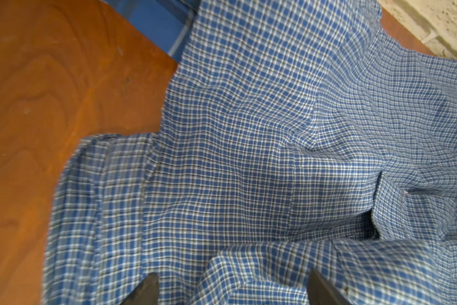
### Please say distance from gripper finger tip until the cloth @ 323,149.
183 millimetres, roughly.

